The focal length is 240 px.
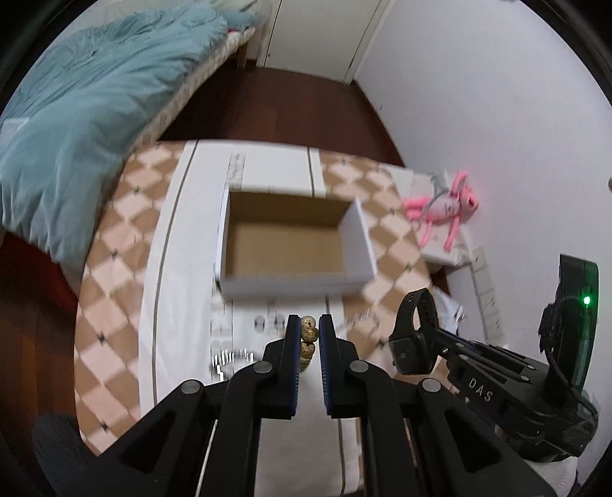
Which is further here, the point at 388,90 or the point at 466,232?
the point at 388,90

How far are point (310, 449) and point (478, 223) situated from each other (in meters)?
0.909

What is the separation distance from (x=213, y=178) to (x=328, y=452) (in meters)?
0.437

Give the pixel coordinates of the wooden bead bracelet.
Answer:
[308,337]

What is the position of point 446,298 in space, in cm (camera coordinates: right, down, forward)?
(49.4, 13.6, 72.3)

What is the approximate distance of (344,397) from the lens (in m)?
0.066

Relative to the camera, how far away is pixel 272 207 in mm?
309

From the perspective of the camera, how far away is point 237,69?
1.486 metres

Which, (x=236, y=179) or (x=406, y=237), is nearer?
(x=236, y=179)

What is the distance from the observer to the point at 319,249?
0.342 metres

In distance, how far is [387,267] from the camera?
366mm

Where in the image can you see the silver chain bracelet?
[233,358]

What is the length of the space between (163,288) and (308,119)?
140.5cm

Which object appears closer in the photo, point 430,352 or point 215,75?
point 430,352

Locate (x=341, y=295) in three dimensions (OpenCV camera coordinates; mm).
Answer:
(46, 50, 321)

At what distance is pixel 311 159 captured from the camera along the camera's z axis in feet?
1.421

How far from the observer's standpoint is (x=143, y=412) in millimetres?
180

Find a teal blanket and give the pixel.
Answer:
[77, 126]

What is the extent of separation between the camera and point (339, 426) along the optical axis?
239 mm

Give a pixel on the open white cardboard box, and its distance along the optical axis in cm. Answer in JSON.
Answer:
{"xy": [295, 245], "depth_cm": 33.4}

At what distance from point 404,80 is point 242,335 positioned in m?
1.652
